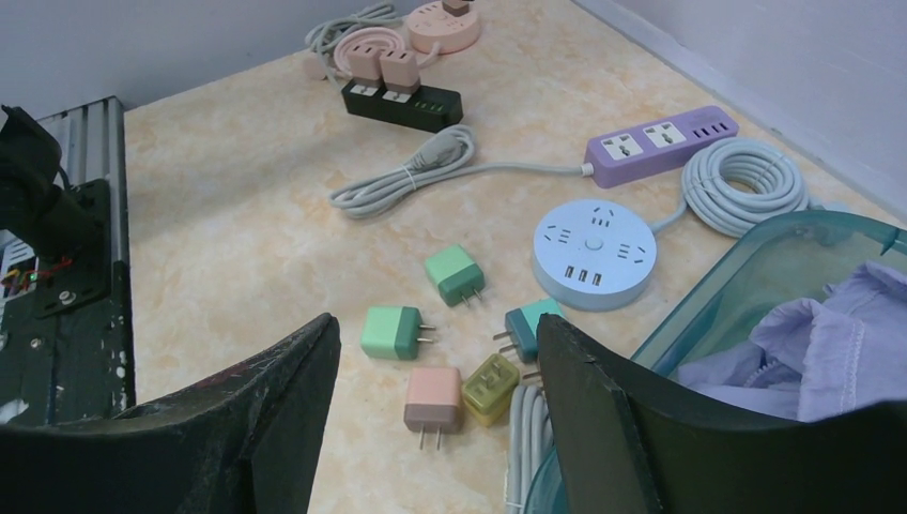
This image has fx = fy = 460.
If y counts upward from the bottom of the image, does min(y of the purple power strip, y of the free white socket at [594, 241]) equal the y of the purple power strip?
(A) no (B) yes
A
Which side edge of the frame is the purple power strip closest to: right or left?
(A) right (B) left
A
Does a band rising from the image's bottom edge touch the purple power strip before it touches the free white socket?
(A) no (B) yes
A
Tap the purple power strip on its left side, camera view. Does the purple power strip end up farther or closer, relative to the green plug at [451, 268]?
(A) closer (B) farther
B
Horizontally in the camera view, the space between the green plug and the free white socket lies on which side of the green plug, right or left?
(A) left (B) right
B
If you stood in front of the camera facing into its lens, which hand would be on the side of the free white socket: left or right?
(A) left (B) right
A
